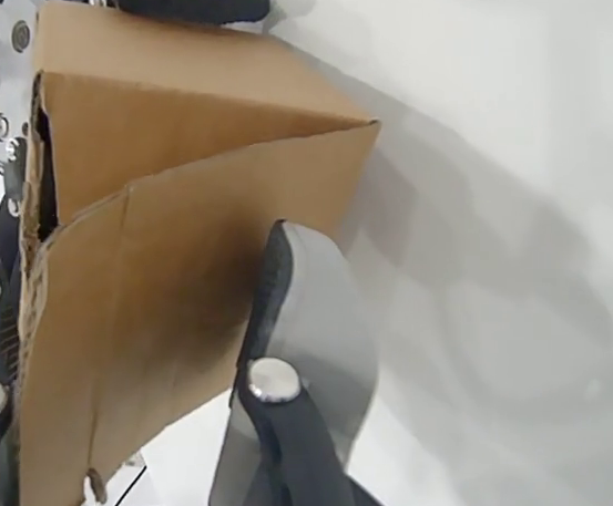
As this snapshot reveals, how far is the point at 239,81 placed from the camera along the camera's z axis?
0.401 feet

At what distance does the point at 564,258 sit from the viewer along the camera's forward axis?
0.424ft

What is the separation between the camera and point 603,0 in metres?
0.116

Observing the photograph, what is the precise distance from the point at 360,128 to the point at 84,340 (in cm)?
8.2

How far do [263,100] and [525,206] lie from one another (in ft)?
0.210

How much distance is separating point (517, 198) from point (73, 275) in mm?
101

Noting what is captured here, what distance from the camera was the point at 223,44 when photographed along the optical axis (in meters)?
0.145

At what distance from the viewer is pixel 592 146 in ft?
0.400

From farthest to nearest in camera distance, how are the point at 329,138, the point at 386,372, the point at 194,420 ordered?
the point at 194,420
the point at 386,372
the point at 329,138

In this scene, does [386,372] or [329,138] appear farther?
[386,372]

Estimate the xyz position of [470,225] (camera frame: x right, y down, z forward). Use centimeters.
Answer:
(4.0, -0.8, 14.5)

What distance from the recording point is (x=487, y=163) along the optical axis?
13.9cm

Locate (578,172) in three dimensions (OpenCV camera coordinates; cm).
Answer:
(5.5, -1.7, 12.5)

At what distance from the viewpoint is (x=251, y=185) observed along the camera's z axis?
0.376ft

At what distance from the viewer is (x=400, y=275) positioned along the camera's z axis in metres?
0.164

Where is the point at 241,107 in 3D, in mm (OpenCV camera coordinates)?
(-13, -32, 114)

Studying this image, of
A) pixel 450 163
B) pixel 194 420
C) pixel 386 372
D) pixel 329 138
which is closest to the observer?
pixel 329 138

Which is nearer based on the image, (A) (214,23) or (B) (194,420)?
(A) (214,23)

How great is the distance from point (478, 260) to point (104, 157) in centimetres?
9.5

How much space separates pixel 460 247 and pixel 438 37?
0.053 meters

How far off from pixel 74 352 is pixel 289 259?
4.5cm

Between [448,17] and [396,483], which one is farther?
[396,483]

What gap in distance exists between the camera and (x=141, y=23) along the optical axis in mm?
139
